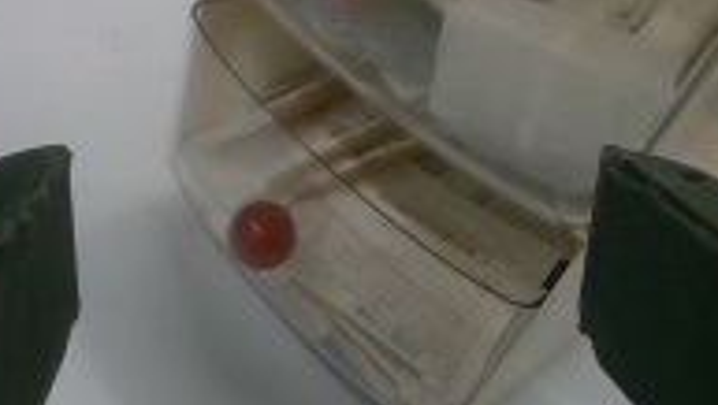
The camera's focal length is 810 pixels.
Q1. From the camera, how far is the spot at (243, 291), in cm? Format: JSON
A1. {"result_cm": 25.9}

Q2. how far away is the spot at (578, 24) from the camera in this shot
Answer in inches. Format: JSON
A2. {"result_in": 5.7}

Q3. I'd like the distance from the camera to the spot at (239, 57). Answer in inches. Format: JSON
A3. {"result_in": 8.2}

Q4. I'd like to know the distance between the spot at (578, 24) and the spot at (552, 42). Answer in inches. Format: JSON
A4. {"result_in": 0.2}

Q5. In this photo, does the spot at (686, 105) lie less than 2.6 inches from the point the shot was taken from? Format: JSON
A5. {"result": false}

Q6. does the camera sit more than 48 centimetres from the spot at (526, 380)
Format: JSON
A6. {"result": false}

